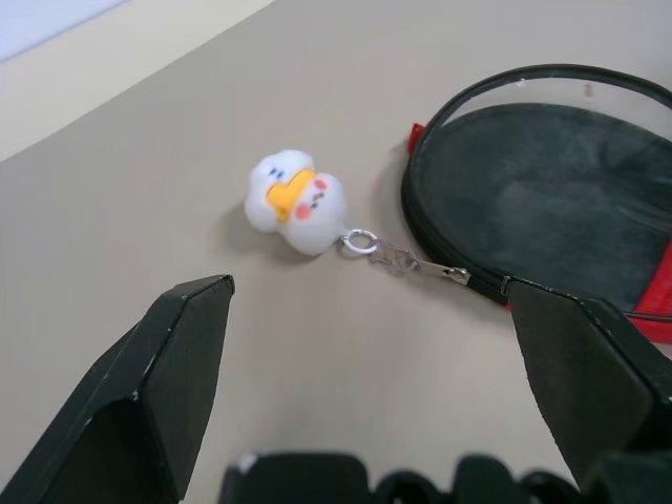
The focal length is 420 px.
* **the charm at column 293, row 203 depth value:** 9.2 in
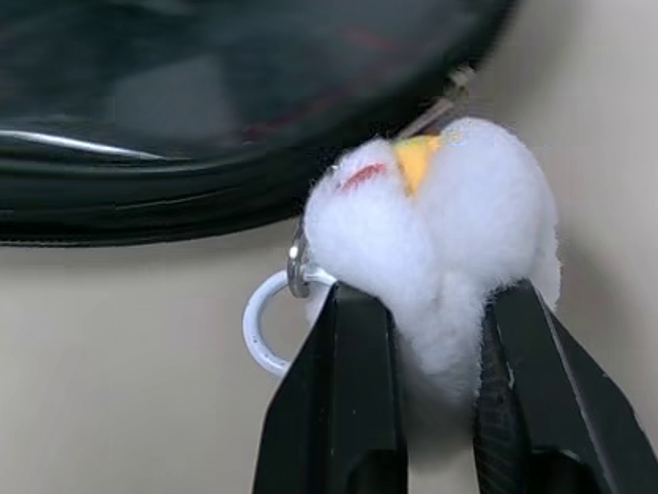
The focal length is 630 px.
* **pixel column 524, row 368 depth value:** 2.6 in
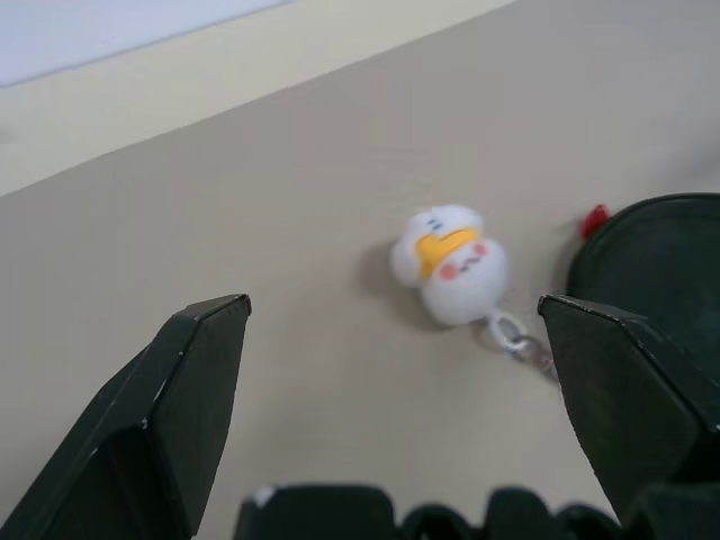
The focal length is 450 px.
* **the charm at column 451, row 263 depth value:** 8.7 in
